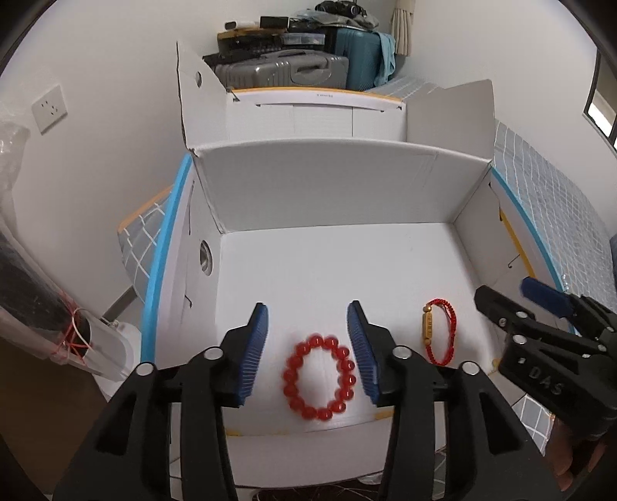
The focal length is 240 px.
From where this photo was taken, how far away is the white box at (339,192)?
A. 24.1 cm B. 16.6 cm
A
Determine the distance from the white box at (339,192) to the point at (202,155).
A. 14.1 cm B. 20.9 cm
A
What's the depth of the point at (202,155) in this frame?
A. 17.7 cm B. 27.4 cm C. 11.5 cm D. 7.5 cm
A
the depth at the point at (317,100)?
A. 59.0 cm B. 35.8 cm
B
